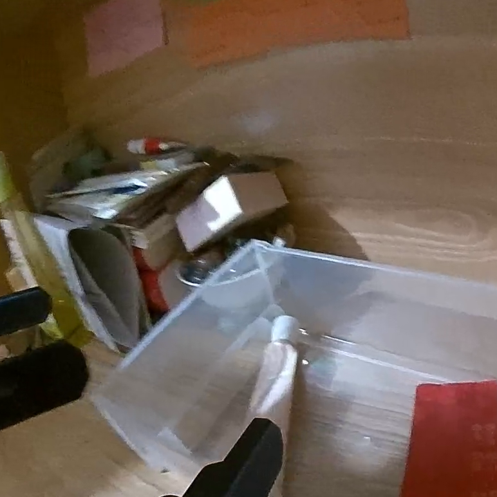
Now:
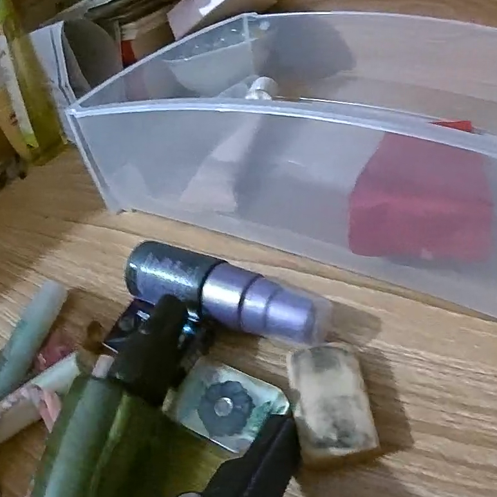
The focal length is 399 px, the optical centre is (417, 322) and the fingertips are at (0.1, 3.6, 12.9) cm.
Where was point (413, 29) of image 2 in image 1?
[436, 290]
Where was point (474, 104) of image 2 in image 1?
out of view
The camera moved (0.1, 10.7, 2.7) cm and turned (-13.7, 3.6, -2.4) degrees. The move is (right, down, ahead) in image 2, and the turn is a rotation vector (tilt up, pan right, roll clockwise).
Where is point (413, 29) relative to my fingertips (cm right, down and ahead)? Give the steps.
In image 1: (436, 290)
Lens distortion: too large to triangulate
Depth ≈ 19.8 cm
Right of the camera ≈ -0.2 cm
Down from the camera ≈ -18.2 cm
Offset = (right, down, depth) - fingertips = (-0.2, -18.2, 19.8) - (0.1, 3.6, 12.9) = (-0.3, -21.8, 6.9) cm
Would closing now pinch that exact spot? no
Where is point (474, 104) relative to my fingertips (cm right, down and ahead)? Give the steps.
In image 1: out of view, so can't triangulate
Depth ≈ 23.0 cm
Right of the camera ≈ 3.7 cm
Down from the camera ≈ -14.2 cm
Offset = (right, down, depth) - fingertips = (3.7, -14.2, 23.0) - (0.1, 3.6, 12.9) = (3.6, -17.8, 10.1) cm
Would closing now pinch that exact spot? no
